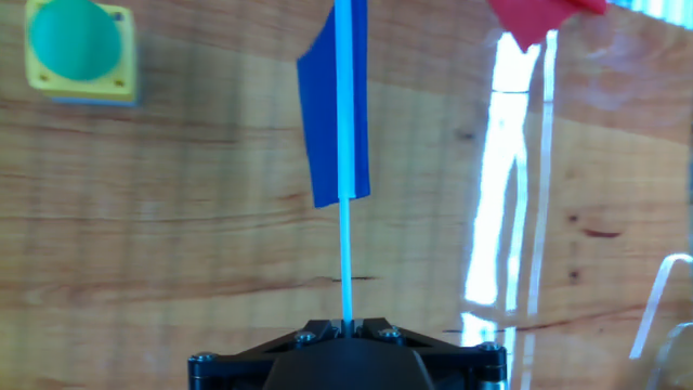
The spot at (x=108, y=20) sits 372 millimetres from the camera.
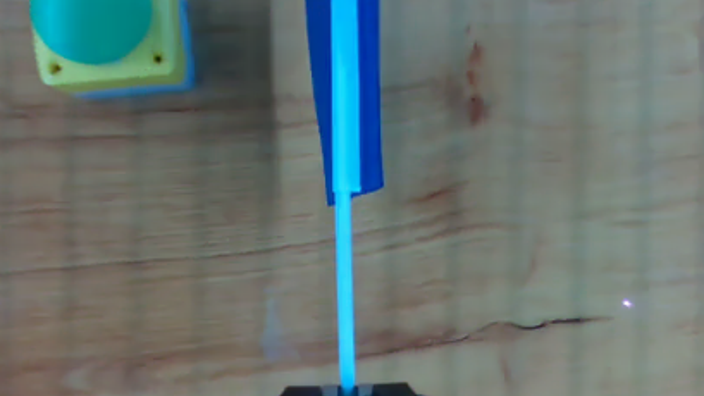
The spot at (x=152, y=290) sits 486 millimetres from the camera.
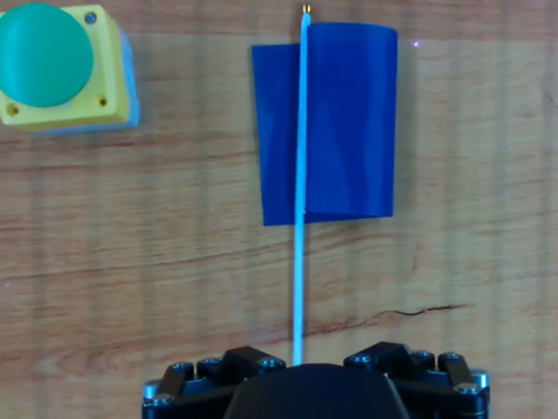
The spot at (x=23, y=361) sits 414 millimetres from the camera.
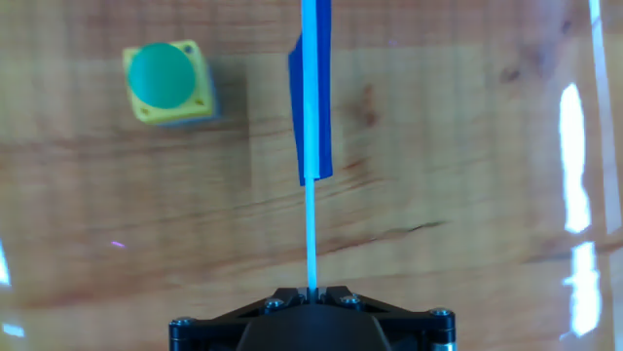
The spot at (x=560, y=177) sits 522 millimetres from the camera.
